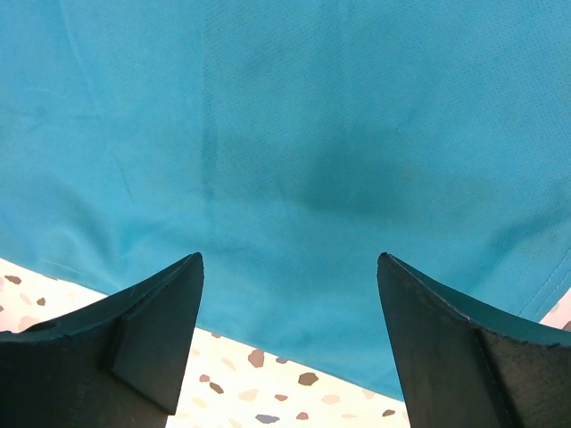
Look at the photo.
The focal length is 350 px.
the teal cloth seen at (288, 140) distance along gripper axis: 2.5 in
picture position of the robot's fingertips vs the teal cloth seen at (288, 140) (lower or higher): lower
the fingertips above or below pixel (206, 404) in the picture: above
